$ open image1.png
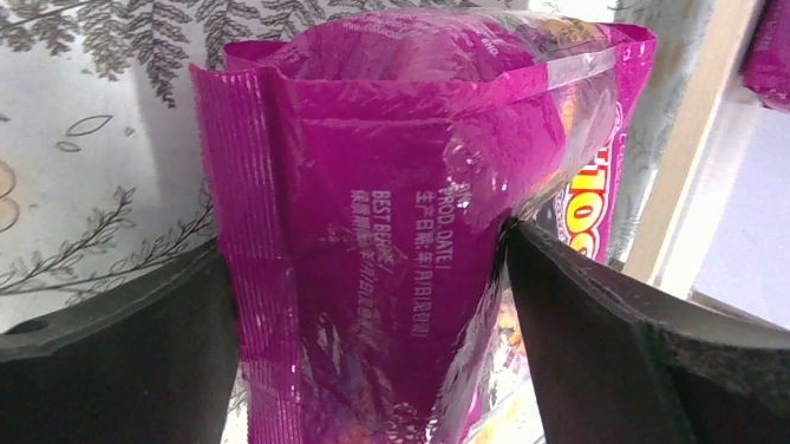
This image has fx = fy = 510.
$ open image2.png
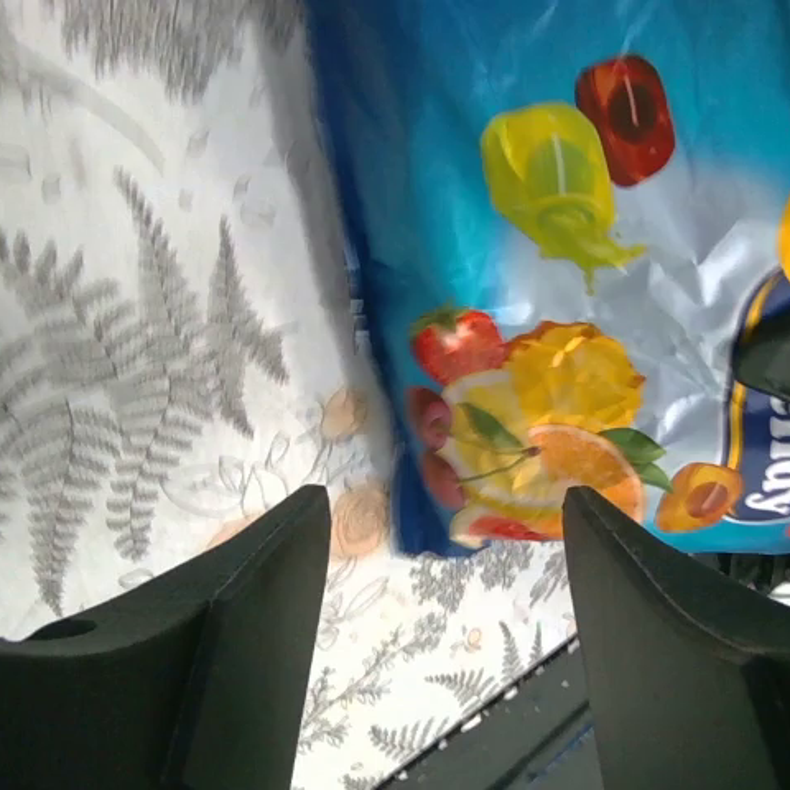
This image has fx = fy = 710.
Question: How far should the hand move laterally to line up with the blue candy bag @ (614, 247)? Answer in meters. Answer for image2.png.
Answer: Right 0.039 m

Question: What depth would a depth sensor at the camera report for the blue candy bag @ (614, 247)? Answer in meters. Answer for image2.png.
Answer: About 0.170 m

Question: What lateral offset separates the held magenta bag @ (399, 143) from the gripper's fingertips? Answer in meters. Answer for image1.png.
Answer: Right 0.004 m

